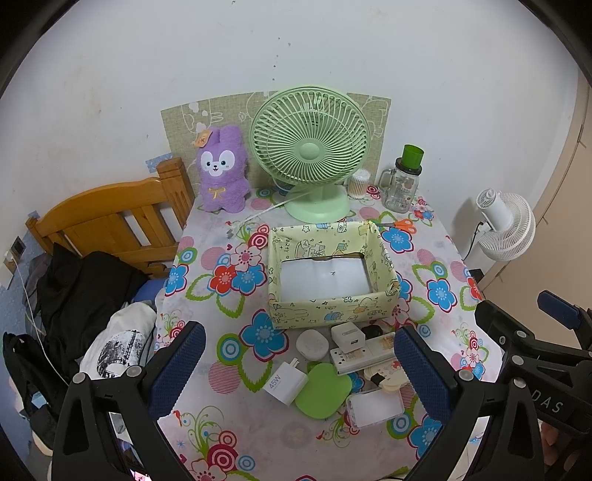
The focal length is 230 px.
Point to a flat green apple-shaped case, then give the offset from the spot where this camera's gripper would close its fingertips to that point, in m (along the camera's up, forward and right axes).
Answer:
(323, 390), offset (-0.169, 0.178, 0.039)

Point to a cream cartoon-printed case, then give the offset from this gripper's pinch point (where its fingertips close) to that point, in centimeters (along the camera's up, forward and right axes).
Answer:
[384,377], offset (-14.6, 16.4, 13.3)

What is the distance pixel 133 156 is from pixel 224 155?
309mm

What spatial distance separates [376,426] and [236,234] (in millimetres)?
489

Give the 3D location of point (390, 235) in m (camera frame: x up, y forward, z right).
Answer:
(0.055, 0.523, 0.225)

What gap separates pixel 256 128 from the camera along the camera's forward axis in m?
0.35

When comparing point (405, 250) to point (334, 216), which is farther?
point (334, 216)

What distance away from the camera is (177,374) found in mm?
77

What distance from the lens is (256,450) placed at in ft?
0.81

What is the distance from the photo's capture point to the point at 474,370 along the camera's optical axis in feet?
0.99

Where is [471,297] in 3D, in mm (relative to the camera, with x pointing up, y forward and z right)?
(-90, 406, 400)

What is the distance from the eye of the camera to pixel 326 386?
0.31 m

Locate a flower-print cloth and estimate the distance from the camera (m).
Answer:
(207, 236), 0.521 m

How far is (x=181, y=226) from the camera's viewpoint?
661 mm

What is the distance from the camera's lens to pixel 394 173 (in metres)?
0.51

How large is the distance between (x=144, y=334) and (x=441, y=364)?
2.207 ft

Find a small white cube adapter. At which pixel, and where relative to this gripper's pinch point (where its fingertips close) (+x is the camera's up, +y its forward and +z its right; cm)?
(347, 336), offset (-8.6, 20.3, 7.7)

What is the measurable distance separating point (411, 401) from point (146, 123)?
2.786ft

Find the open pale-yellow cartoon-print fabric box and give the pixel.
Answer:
(333, 315)

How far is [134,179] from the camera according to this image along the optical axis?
0.54m

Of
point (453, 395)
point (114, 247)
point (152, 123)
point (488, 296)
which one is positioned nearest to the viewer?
point (453, 395)

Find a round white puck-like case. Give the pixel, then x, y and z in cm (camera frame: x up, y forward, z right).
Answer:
(312, 344), at (-13.8, 34.7, 2.3)

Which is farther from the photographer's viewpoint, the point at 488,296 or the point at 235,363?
the point at 488,296
